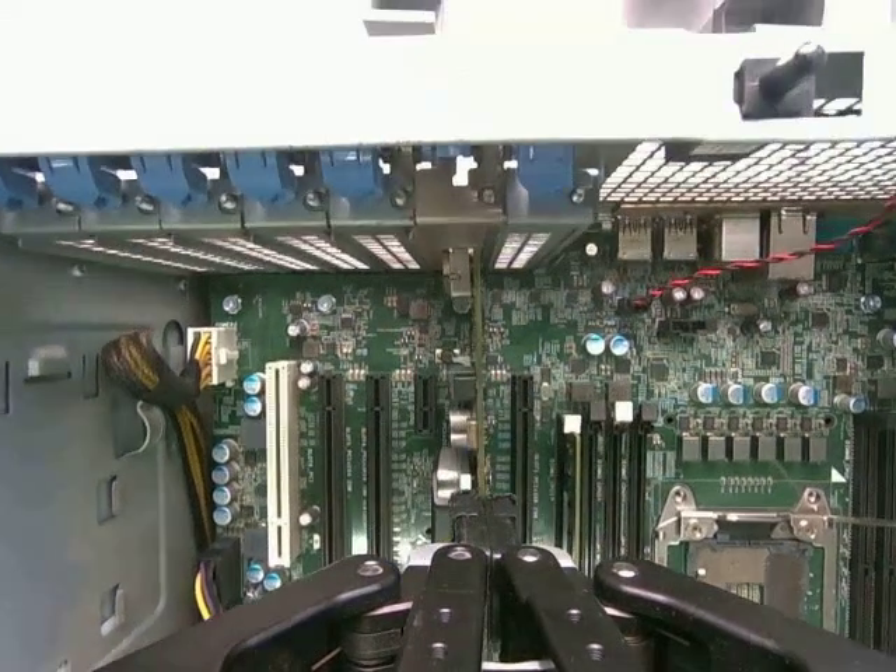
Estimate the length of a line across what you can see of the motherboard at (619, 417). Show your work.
Actual size ≈ 27.5 cm
Opposite edges: (216, 394), (860, 432)
Size in the image = √((860 − 216)² + (432 − 394)²) = 645 px
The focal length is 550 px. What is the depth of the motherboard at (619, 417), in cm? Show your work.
Depth = focal length × actual size ÷ size in the image = 550 × 27.5 ÷ 645 = 23.4 cm
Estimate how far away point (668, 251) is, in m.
0.22
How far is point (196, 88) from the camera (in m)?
0.09
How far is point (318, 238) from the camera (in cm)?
14.6
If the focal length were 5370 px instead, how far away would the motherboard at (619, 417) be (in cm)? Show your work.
Depth = focal length × actual size ÷ size in the image = 5370 × 27.5 ÷ 645 = 229.0 cm
